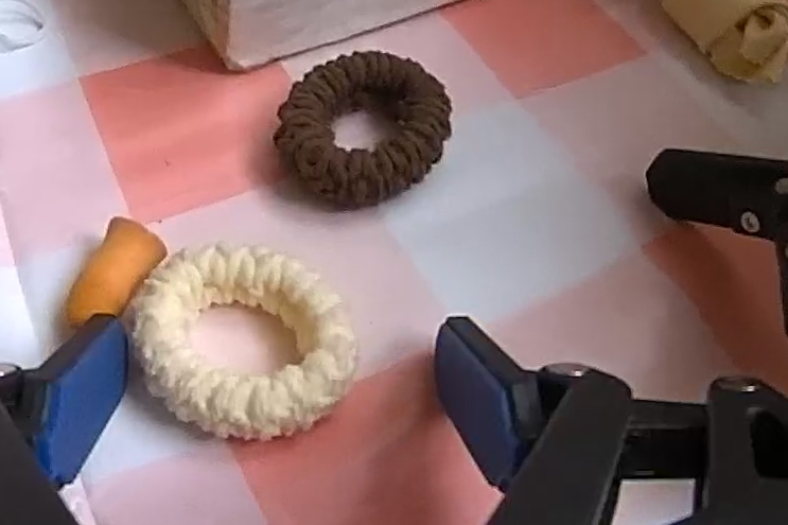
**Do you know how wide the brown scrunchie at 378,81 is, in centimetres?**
About 4.0 cm.

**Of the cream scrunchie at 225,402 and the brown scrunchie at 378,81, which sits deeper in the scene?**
The brown scrunchie sits farther back.

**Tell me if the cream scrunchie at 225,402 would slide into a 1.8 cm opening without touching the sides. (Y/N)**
N.

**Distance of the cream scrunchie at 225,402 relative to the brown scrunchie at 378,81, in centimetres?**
Around 9.7 cm, point to point.

